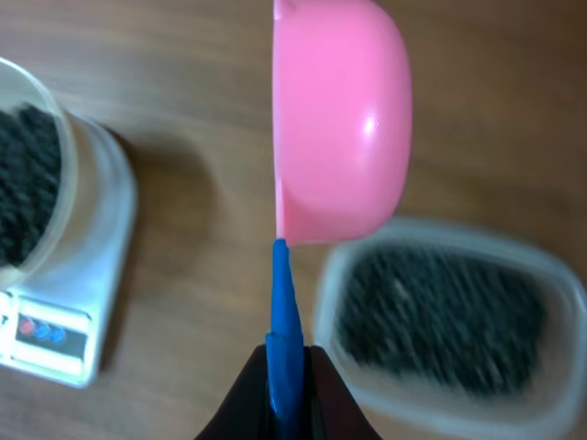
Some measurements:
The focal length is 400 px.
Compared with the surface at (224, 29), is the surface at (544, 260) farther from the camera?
nope

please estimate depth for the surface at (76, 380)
Maybe 32.3cm.

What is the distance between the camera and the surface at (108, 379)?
It's 33.7cm away.

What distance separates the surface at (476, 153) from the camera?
Looks like 31.9cm.

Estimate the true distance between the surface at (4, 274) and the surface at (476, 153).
Roughly 38.2cm in a straight line.

